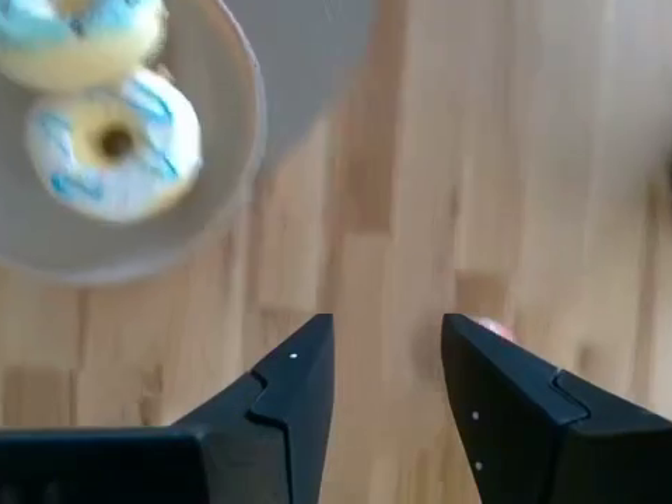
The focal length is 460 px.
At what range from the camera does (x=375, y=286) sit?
0.29 m

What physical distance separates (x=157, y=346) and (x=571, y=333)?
0.886 ft

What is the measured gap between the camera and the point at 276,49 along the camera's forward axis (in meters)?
0.28

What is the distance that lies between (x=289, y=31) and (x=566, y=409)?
0.891ft

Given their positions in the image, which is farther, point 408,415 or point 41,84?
point 408,415

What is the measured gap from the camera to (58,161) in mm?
230

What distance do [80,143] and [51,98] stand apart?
0.085ft

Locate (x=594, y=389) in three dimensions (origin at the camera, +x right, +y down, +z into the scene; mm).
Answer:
(39, 21, 66)

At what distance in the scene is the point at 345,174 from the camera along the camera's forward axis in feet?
0.94

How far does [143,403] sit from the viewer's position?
0.28 meters

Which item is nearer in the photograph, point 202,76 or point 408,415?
point 202,76

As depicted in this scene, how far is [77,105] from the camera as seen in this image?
0.23 metres

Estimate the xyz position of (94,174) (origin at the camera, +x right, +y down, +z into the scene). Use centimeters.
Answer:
(-12.1, -3.9, 23.1)

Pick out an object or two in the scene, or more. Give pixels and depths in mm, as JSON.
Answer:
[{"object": "cream donut", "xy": [73, 34], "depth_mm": 207}]

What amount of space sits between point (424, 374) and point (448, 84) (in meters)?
0.19

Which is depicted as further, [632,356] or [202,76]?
[632,356]

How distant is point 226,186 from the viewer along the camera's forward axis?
258 millimetres

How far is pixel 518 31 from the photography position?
0.965ft
